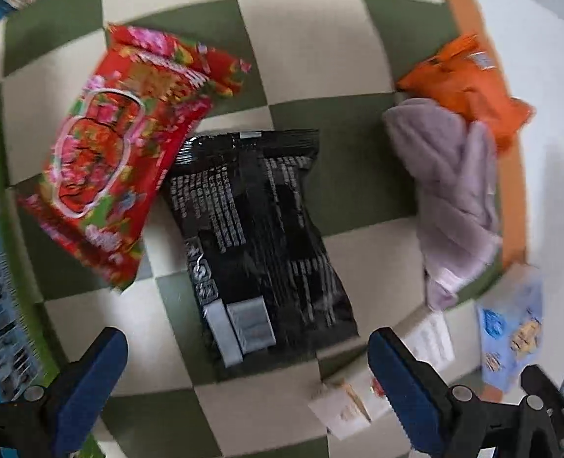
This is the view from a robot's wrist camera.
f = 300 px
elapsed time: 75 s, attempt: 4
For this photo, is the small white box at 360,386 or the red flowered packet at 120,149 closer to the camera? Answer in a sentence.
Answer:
The red flowered packet is in front.
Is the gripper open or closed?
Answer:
The gripper is open, with its two fingers spread apart.
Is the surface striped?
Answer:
No, the surface has a checkered pattern, not stripes.
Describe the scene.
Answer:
Several small wrapped items lie scattered on a checkered surface, with a dark packet near the middle. Around it are a bright patterned packet, a crinkled orange wrapper, a greyish-purple item and a small whitish pack. Two dark gripper fingers reach in from the bottom of the view.
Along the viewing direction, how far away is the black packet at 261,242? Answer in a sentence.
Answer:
It's roughly 12.8 cm from the lens.
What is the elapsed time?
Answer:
The elapsed time is 75 s.
